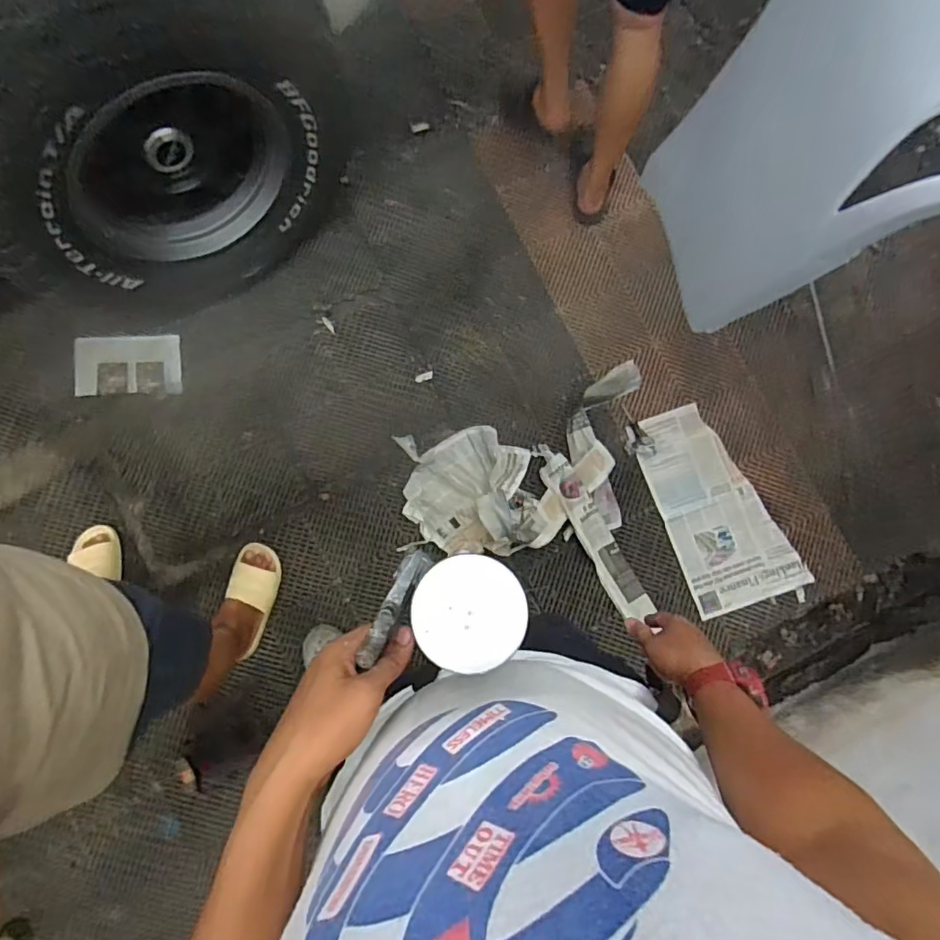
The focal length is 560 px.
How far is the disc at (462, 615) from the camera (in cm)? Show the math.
Endpoints: (468, 554), (468, 675)
Actual span ≈ 8.2 cm
Span in pixels = 675 - 554 = 121 px
Depth = focal length × actual span / span in pixels = 560 × 8.2 / 121 = 38.0 cm
